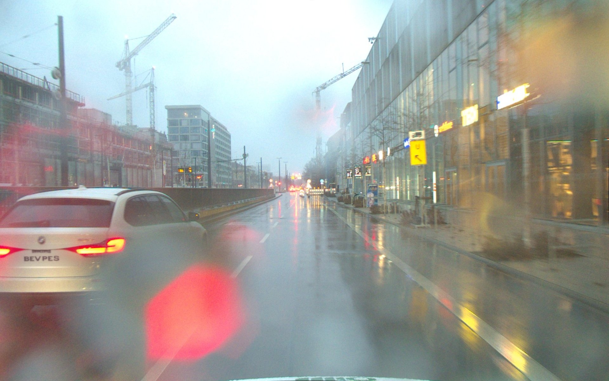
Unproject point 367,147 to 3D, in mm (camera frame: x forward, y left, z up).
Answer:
(19823, -2237, 1457)

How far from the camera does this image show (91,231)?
481 cm

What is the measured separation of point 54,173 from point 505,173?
2032 centimetres

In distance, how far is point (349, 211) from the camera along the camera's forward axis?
19781 mm

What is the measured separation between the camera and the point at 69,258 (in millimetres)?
4650

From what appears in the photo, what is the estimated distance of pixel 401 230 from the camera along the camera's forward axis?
19.6 meters

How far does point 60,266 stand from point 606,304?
6.50m

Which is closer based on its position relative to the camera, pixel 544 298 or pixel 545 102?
pixel 544 298

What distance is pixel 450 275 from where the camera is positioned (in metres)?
19.2

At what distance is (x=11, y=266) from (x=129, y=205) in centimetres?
119

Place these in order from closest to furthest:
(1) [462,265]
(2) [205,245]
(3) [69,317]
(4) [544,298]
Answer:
(3) [69,317] → (4) [544,298] → (2) [205,245] → (1) [462,265]

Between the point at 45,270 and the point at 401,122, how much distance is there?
16.4 meters

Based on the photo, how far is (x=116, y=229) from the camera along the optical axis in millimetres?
5013

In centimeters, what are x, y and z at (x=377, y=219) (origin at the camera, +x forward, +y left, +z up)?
(1974, -261, -118)

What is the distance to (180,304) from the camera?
6.88 meters

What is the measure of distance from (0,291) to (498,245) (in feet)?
33.0

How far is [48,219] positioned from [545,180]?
17.3 metres

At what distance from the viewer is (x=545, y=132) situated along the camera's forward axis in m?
18.3

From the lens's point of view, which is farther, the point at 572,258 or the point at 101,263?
the point at 572,258

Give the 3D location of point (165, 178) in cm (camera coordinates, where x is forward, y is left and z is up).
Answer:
(4910, 1379, 83)

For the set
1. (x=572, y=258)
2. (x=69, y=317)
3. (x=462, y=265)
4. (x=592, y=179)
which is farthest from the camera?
(x=592, y=179)

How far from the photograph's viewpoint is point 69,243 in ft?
15.2

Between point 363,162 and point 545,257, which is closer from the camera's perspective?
point 545,257
